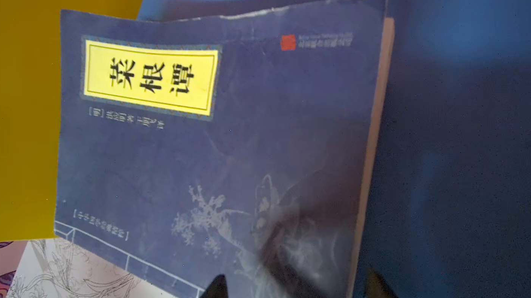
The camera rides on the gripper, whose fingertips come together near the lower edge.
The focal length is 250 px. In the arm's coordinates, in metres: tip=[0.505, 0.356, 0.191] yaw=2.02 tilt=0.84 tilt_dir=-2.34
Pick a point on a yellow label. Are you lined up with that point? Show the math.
Yellow label: pixel (148, 77)
Going straight down, the gripper lands at: (316, 276)
Error right in the picture: about -0.096 m
Error up in the picture: about 0.104 m
Picture right, in the arm's axes = (cos(yaw), sin(yaw)) = (cos(2.02), sin(2.02)) = (-0.434, 0.901)
Picture up, in the arm's axes = (-sin(yaw), cos(yaw)) = (-0.901, -0.434)
Move = error right * picture right + error up * picture up = -0.096 * (-0.434, 0.901) + 0.104 * (-0.901, -0.434) = (-0.052, -0.132) m
Goal = tip + move = (0.505, 0.356) + (-0.052, -0.132) = (0.453, 0.224) m
Distance to move = sqrt((-0.052)^2 + (-0.132)^2) = 0.142 m
Lined up (within 0.02 m)? 0.142 >= 0.02, so no
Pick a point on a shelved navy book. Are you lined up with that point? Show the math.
Shelved navy book: pixel (220, 116)
Going straight down, the gripper lands at: (316, 276)
Error right in the picture: about -0.045 m
Error up in the picture: about 0.075 m
Picture right, in the arm's axes = (cos(yaw), sin(yaw)) = (cos(2.02), sin(2.02)) = (-0.434, 0.901)
Picture up, in the arm's axes = (-sin(yaw), cos(yaw)) = (-0.901, -0.434)
Move = error right * picture right + error up * picture up = -0.045 * (-0.434, 0.901) + 0.075 * (-0.901, -0.434) = (-0.048, -0.073) m
Goal = tip + move = (0.505, 0.356) + (-0.048, -0.073) = (0.457, 0.283) m
Distance to move = sqrt((-0.048)^2 + (-0.073)^2) = 0.087 m
Lined up (within 0.02 m)? 0.087 >= 0.02, so no
